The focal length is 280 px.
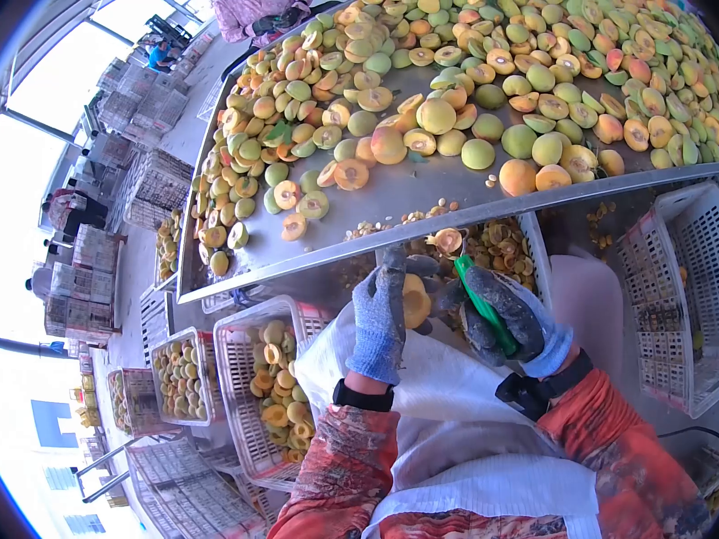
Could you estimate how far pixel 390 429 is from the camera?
0.286 metres

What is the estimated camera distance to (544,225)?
0.656 metres

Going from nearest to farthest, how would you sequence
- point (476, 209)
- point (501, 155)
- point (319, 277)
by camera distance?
1. point (476, 209)
2. point (501, 155)
3. point (319, 277)

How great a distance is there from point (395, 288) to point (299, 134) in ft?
1.692

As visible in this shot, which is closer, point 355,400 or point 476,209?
point 355,400

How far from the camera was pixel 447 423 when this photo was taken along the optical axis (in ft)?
1.175

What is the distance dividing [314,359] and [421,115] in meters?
0.448

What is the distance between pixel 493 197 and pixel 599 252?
1.776 feet

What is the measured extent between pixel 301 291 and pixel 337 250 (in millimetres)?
530

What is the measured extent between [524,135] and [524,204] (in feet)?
0.464

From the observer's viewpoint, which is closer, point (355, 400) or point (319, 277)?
point (355, 400)

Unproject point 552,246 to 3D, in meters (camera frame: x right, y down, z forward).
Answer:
(0.544, -0.070, 0.640)

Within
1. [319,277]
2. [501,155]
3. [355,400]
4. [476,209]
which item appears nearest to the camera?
[355,400]

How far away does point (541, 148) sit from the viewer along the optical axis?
13.04 inches

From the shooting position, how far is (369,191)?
20.34 inches

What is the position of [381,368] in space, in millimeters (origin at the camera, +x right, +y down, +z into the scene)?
(21, 97, 256)

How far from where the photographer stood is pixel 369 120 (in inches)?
20.96

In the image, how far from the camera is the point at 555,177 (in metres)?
0.320

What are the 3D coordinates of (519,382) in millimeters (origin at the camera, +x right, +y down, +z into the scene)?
(177, 126, 251)

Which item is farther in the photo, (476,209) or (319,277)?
(319,277)

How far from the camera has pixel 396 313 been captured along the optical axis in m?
0.259

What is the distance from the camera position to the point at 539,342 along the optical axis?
217 mm

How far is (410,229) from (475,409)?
0.878 feet
